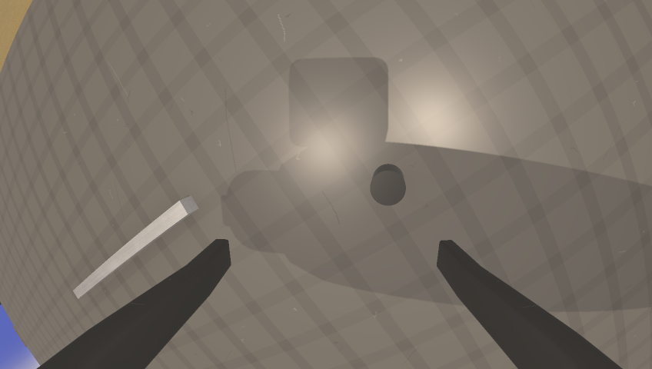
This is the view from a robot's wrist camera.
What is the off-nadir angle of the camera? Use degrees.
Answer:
~17°.
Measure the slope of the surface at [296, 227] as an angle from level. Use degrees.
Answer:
~0°.
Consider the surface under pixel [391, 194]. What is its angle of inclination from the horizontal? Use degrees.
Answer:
~0°.
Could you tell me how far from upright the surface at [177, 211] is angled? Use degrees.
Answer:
~90°.
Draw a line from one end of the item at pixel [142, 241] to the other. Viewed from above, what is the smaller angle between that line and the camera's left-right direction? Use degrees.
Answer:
~32°.
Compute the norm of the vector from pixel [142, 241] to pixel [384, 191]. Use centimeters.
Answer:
~17 cm.
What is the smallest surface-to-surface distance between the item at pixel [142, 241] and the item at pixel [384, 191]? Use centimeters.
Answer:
~11 cm.
